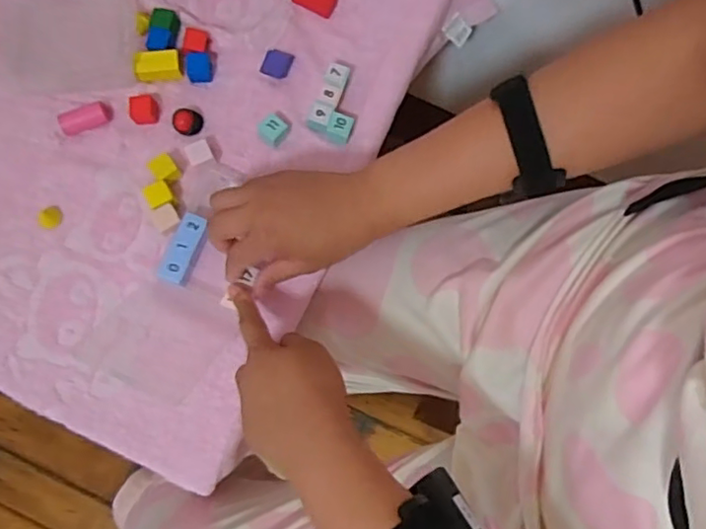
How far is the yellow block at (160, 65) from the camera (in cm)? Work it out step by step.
Opposite edges: (133, 68), (181, 63)
True span ≈ 4.5 cm
Apparent span = √((181 − 133)² + (68 − 63)²) = 48 px
Focal length ≈ 610 px
Depth = focal length × true span ÷ apparent span = 610 × 4.5 ÷ 48 = 57.2 cm
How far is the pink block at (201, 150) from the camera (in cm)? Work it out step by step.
Opposite edges: (186, 157), (210, 148)
True span ≈ 2.4 cm
Apparent span = √((210 − 186)² + (157 − 148)²) = 26 px
Depth = focal length × true span ÷ apparent span = 610 × 2.4 ÷ 26 = 56.3 cm
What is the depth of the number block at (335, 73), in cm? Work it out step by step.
Opposite edges: (326, 71), (348, 80)
True span ≈ 2.3 cm
Apparent span = √((348 − 326)² + (80 − 71)²) = 24 px
Depth = focal length × true span ÷ apparent span = 610 × 2.3 ÷ 24 = 58.5 cm
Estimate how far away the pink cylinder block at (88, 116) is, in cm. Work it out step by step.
Opposite edges: (59, 126), (112, 109)
True span ≈ 5.2 cm
Apparent span = √((112 − 59)² + (126 − 109)²) = 56 px
Depth = focal length × true span ÷ apparent span = 610 × 5.2 ÷ 56 = 56.6 cm
